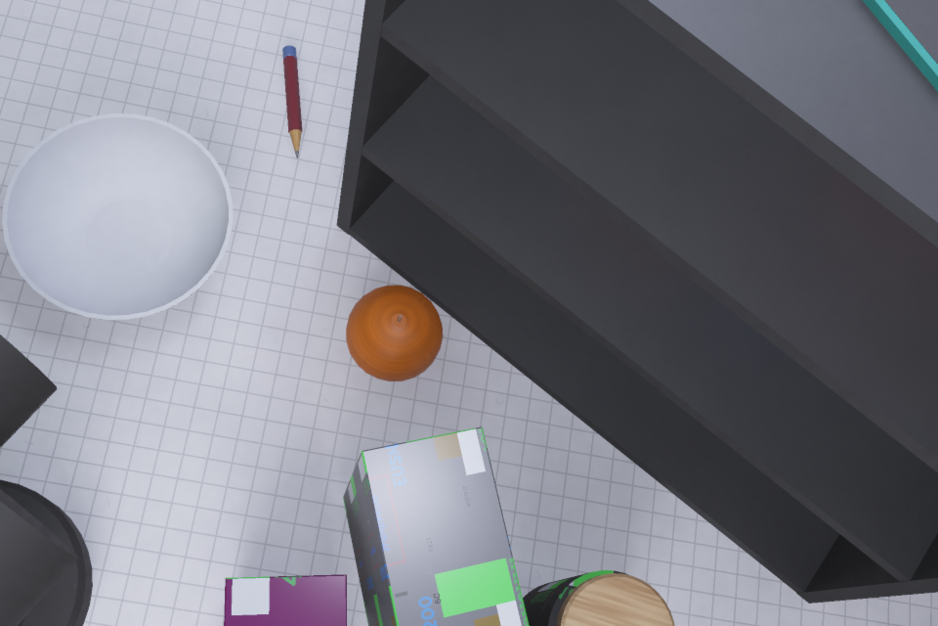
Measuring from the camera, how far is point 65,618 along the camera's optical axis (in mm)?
673

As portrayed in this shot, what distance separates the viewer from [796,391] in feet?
2.202

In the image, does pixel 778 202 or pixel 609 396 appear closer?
pixel 778 202

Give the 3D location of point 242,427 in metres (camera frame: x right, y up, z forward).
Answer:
(-0.159, -0.081, 0.760)

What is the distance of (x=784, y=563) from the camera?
0.783 meters

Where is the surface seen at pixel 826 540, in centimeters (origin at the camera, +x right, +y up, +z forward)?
(26.2, -16.7, 79.3)

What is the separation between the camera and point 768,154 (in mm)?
555

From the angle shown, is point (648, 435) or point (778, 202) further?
point (648, 435)

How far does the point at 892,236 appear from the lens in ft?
1.812

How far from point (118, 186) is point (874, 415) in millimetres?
544

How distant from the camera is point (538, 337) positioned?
803 mm

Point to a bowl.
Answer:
(117, 216)

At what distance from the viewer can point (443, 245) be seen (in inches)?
31.99

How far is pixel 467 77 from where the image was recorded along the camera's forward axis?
539 mm

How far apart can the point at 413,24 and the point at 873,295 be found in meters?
0.267

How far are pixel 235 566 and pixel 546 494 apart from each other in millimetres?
223

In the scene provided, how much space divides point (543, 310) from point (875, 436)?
0.831 ft

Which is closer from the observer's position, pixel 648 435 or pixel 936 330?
pixel 936 330
